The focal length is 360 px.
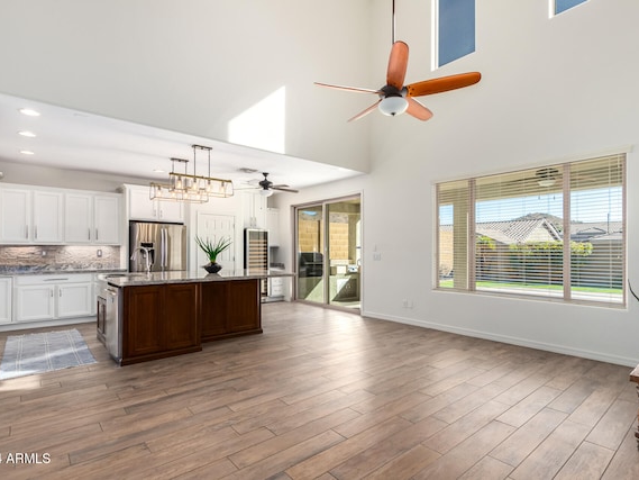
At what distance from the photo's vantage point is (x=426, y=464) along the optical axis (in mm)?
2000

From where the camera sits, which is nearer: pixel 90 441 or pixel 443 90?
pixel 90 441

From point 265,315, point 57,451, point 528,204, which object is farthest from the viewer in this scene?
point 265,315

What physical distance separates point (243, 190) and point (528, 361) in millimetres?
6073

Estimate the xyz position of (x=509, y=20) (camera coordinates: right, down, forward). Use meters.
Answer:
(2.48, -2.87, 4.59)

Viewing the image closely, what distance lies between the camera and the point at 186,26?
4.20 metres

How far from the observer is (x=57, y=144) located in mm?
4786

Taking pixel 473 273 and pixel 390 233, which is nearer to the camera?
pixel 473 273

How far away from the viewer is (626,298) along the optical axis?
3.69 m

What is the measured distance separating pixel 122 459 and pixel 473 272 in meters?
4.53

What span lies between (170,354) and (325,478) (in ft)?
9.46

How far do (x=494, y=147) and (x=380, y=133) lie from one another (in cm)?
209

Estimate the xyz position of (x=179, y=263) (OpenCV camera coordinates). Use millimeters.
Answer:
(-2660, 446, 6862)

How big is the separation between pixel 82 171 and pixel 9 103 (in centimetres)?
326

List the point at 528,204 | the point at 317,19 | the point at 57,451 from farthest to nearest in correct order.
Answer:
the point at 317,19, the point at 528,204, the point at 57,451

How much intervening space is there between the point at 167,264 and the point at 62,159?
232cm

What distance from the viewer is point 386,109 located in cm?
325

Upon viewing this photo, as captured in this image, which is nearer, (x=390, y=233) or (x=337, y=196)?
(x=390, y=233)

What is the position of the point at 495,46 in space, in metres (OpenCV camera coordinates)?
(2.37, -2.60, 4.73)

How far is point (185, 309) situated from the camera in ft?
14.2

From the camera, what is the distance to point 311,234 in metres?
8.10

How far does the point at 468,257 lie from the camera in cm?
511

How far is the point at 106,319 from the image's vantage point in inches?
172
